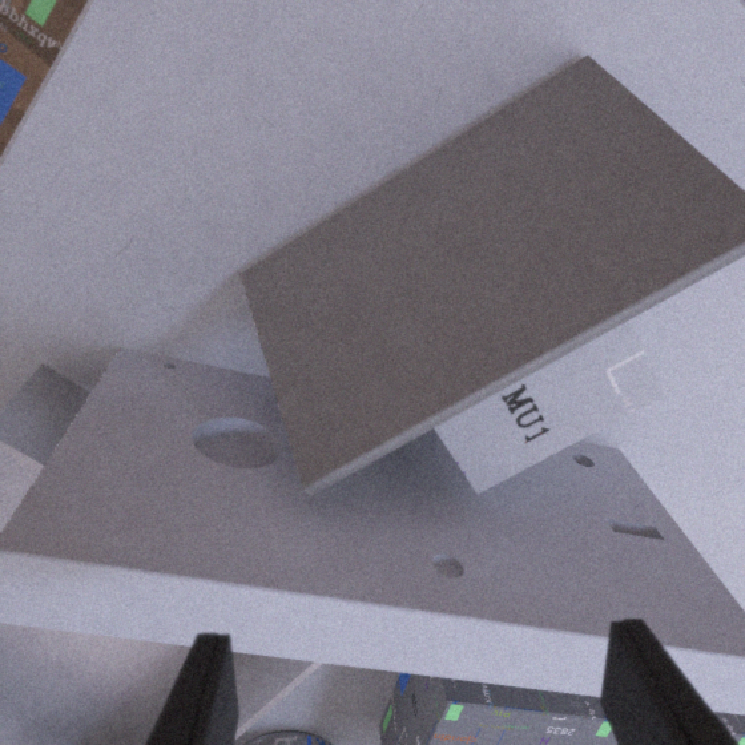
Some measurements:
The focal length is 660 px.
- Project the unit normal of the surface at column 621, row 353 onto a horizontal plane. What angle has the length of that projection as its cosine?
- 90°
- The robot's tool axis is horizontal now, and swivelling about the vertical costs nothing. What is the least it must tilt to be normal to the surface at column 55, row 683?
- 90°
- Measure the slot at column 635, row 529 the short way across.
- 0.7cm
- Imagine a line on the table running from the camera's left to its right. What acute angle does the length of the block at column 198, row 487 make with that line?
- 15°
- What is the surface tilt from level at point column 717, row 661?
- 2°
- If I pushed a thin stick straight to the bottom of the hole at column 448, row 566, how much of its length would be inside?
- 0.3cm
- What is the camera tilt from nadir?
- 26°
